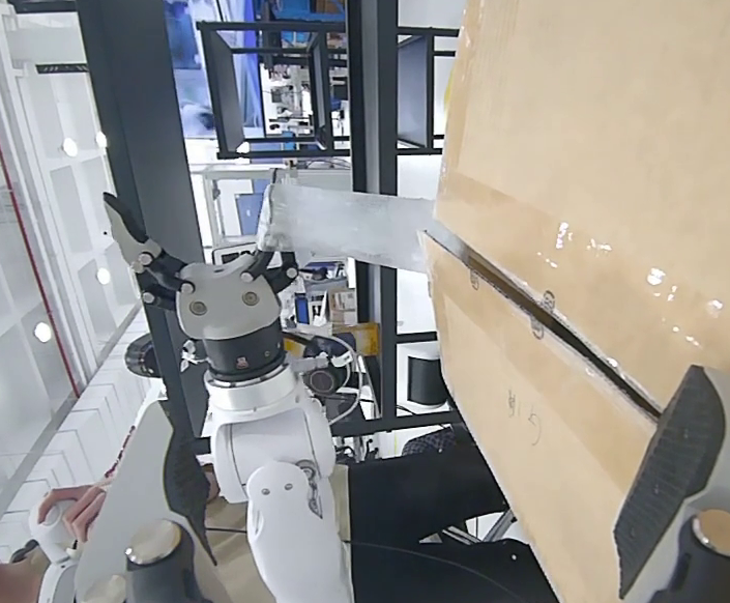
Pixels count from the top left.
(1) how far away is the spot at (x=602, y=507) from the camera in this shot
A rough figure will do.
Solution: 0.14 metres
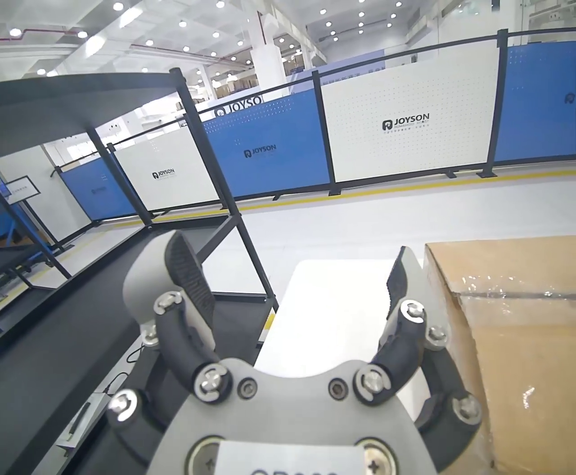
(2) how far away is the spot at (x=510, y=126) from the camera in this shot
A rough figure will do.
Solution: 1.74 metres
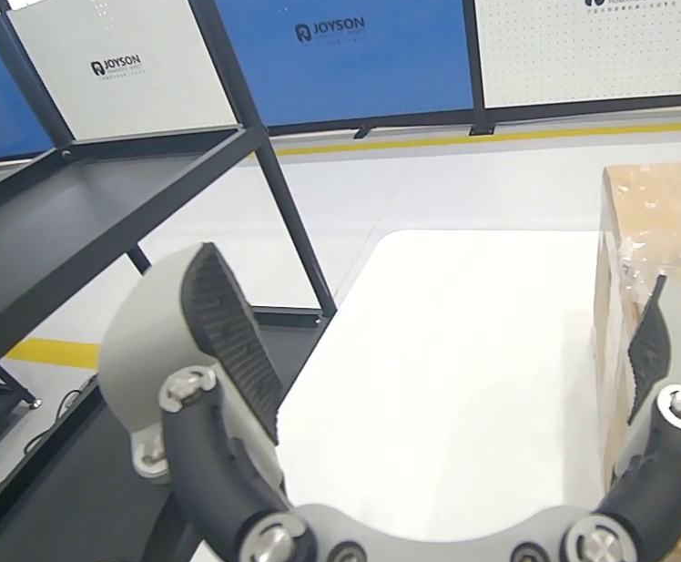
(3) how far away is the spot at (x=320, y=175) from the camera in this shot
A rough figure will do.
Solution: 2.22 metres
